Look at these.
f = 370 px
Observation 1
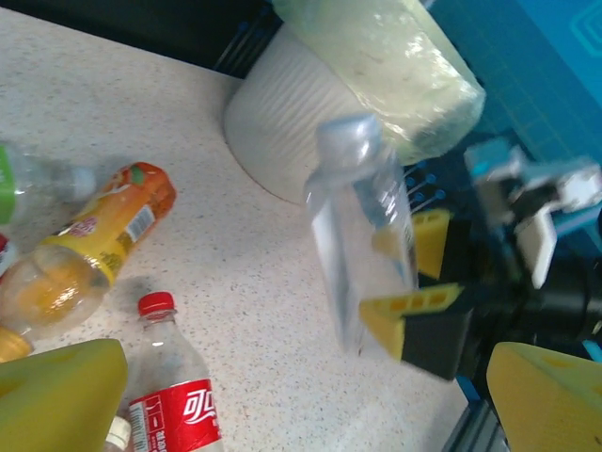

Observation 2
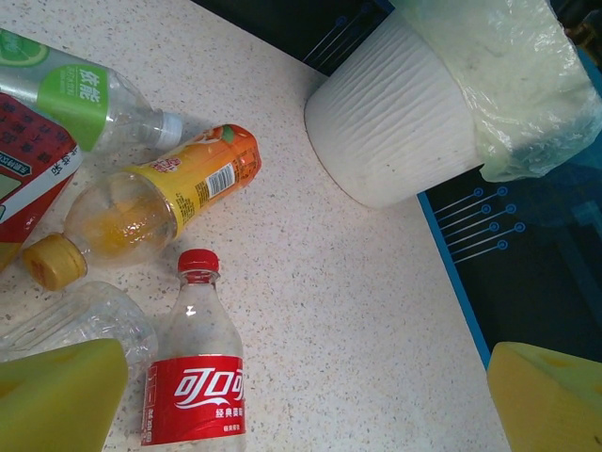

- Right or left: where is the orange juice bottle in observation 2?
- Left
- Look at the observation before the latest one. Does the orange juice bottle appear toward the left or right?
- Left
